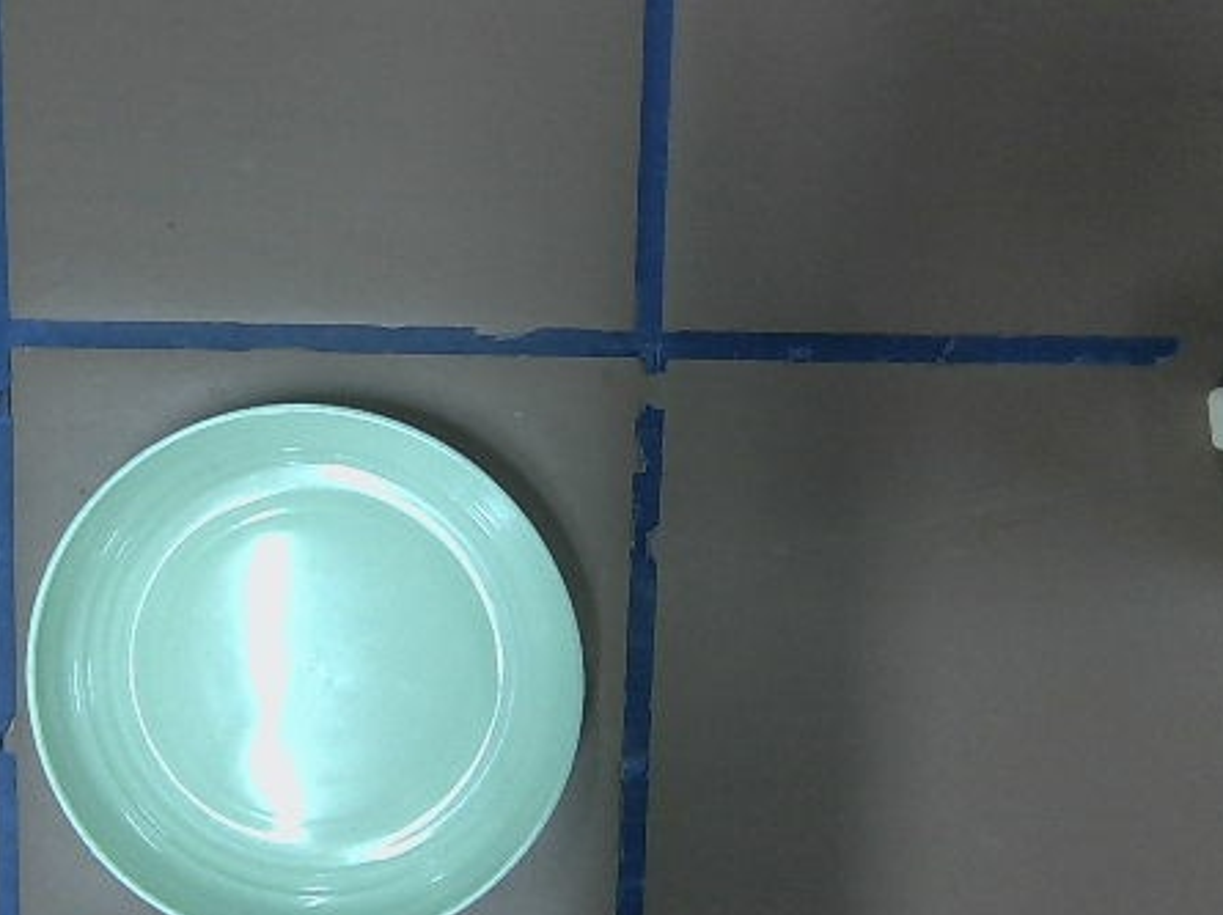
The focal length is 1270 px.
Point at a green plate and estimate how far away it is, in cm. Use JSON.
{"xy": [309, 674], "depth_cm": 48.6}
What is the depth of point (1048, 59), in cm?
44.5
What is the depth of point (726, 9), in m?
0.449
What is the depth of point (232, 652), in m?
0.486
